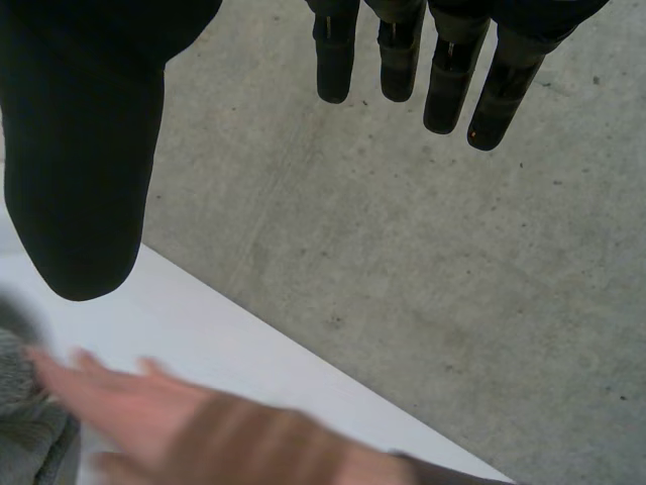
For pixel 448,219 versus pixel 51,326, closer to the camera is pixel 51,326.
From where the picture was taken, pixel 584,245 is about 0.589 meters away.
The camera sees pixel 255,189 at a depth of 0.720 meters.
